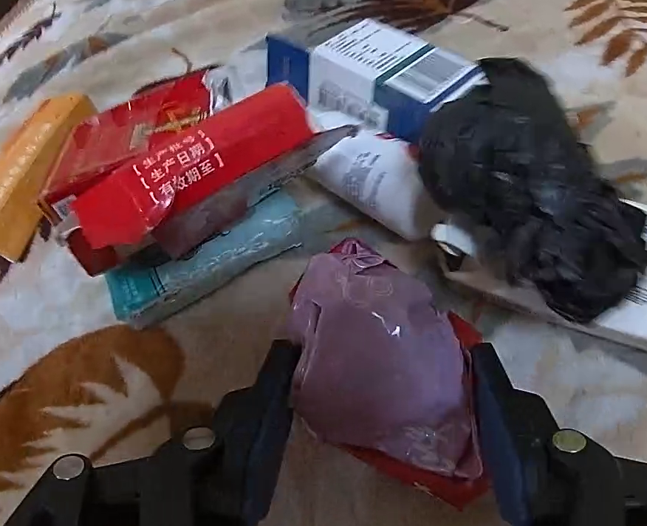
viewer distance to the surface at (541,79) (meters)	0.114
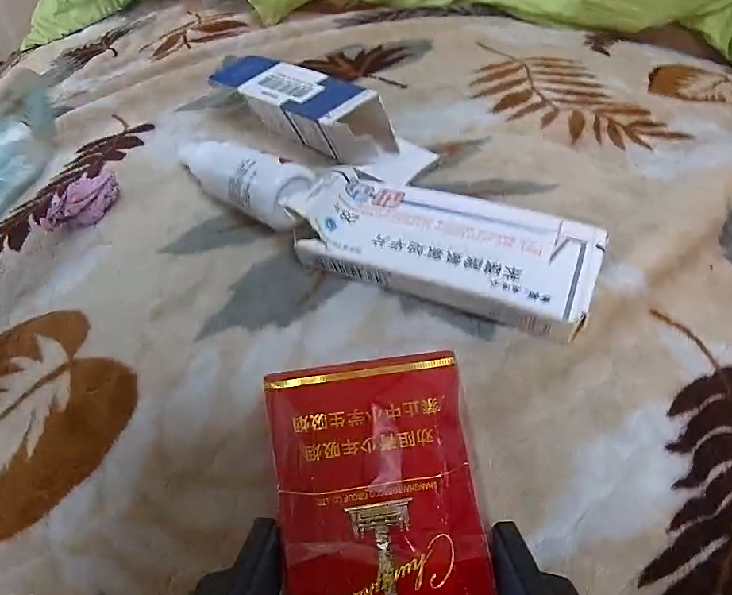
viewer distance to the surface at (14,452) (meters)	0.147
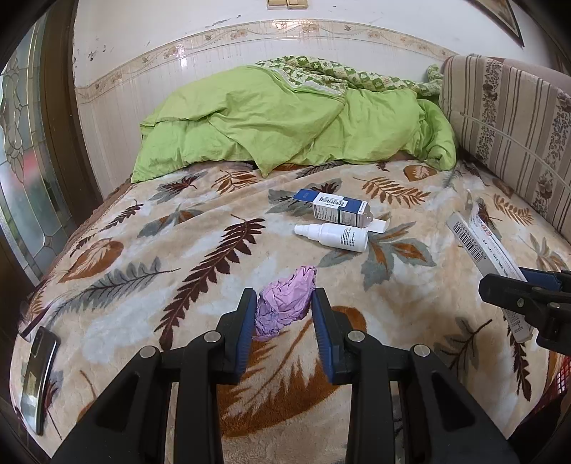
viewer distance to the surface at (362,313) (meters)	0.192
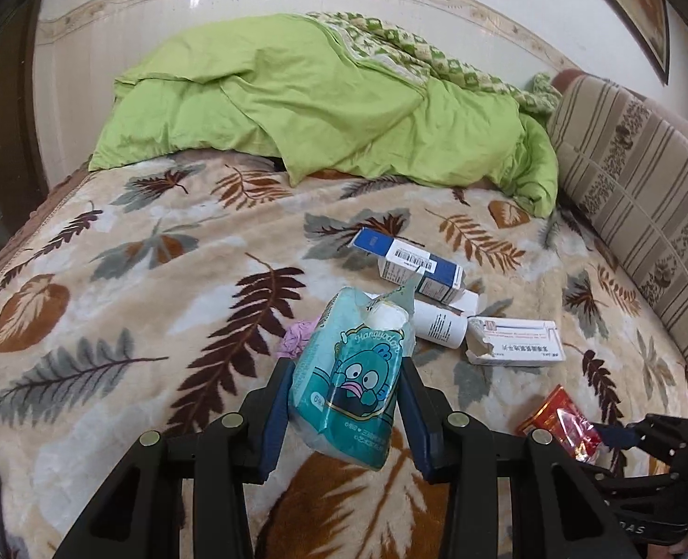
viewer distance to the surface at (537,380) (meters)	0.215
